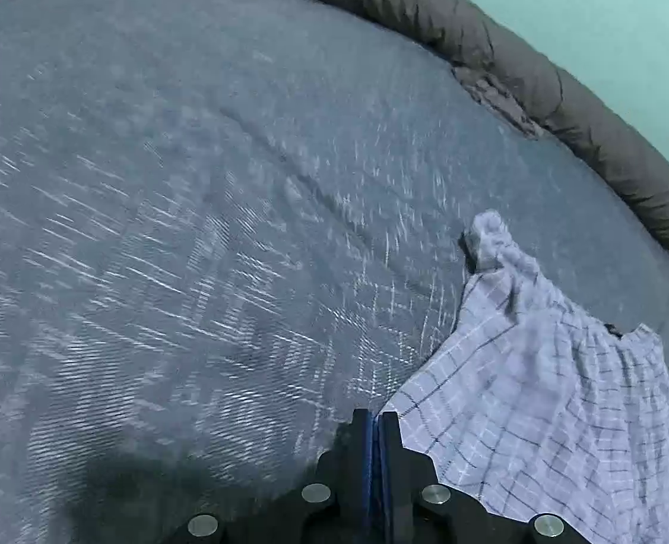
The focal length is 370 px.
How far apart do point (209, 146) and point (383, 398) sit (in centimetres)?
15.1

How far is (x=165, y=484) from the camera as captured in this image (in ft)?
0.29

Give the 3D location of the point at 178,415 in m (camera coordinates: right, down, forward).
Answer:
(-0.051, 0.043, 0.104)

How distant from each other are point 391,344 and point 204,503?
0.331 feet

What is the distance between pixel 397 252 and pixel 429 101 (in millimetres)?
299

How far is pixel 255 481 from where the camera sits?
10.2cm

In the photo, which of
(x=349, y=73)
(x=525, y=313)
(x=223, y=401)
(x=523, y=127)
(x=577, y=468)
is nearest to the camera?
(x=223, y=401)

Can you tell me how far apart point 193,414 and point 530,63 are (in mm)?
863

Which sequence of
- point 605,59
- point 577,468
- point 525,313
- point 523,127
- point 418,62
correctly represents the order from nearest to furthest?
point 577,468, point 525,313, point 418,62, point 523,127, point 605,59

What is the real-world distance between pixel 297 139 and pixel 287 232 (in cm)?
8.3

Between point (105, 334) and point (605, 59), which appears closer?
point (105, 334)

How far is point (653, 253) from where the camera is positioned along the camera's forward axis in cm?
68.3

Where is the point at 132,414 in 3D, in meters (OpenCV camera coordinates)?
(-0.064, 0.041, 0.097)

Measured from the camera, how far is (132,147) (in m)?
0.16

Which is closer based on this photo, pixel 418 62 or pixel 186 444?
pixel 186 444

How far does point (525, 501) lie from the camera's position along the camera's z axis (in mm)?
136

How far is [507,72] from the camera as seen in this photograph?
0.62 metres

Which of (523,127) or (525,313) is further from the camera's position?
(523,127)

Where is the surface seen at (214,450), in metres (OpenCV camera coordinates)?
(-0.039, 0.054, 0.103)

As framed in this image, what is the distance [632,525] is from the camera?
14.8cm

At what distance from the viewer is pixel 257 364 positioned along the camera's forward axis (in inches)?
4.97

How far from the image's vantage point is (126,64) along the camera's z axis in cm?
20.7

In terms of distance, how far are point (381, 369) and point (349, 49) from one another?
41.4 centimetres
